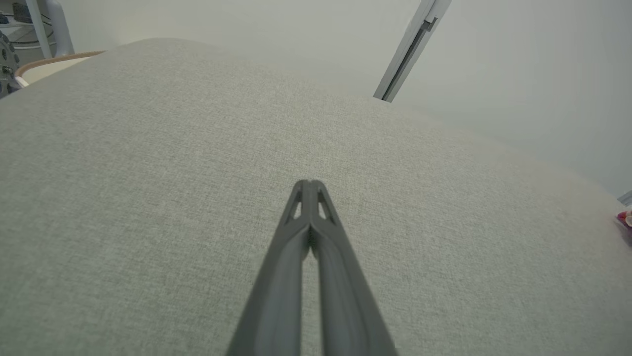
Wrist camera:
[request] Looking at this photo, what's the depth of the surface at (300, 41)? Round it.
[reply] Roughly 69 cm.
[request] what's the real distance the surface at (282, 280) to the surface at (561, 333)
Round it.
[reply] Roughly 29 cm.
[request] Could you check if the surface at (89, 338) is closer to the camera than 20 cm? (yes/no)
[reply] Yes.
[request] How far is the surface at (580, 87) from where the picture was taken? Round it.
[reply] Roughly 68 cm.
